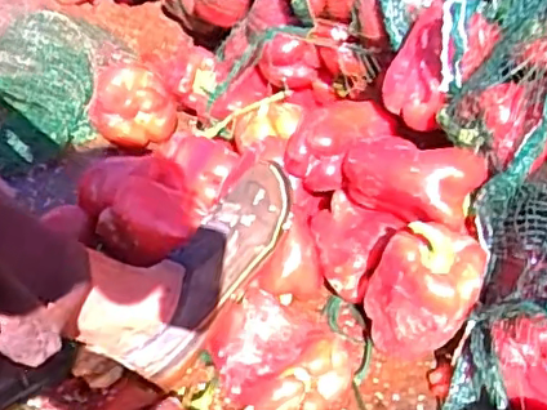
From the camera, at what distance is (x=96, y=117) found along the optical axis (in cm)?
99.0

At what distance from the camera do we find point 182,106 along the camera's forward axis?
3.395 ft

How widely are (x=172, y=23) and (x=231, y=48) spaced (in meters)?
0.43

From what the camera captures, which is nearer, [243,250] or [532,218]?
[532,218]

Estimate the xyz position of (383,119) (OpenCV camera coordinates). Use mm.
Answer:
(116, -90, 762)

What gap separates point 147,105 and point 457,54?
461mm

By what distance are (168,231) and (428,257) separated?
26.3cm

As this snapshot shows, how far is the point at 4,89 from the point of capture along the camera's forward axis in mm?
1043

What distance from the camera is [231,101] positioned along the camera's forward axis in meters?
0.93

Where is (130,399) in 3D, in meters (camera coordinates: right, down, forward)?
(-0.125, 0.170, 0.644)

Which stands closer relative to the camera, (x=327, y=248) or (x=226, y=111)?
(x=327, y=248)

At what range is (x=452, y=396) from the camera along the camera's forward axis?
0.61 meters

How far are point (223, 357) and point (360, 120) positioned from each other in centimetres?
28.7

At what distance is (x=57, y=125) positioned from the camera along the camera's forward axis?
1.03 m

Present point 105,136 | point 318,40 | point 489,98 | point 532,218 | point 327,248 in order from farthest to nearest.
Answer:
1. point 105,136
2. point 318,40
3. point 327,248
4. point 489,98
5. point 532,218

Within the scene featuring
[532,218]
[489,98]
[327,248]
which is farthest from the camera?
[327,248]

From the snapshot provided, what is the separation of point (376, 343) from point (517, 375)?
0.13m

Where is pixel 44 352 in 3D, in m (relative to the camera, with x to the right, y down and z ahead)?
(-0.147, 0.095, 0.476)

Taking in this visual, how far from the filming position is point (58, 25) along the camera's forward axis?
1053mm

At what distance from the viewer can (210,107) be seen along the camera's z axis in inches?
37.39

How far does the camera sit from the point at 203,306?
66.8cm

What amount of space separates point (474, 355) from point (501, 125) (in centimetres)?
20.5

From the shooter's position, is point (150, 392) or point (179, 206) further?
point (179, 206)
